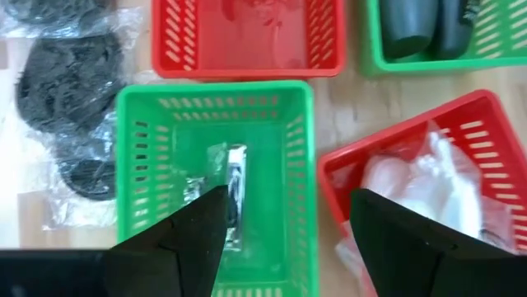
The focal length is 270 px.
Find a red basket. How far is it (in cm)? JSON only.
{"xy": [236, 40], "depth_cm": 21.2}
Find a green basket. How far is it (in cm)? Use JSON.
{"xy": [178, 119], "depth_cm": 19.7}
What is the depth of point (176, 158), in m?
0.205
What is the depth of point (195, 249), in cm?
7.0
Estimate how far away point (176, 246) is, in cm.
6.1
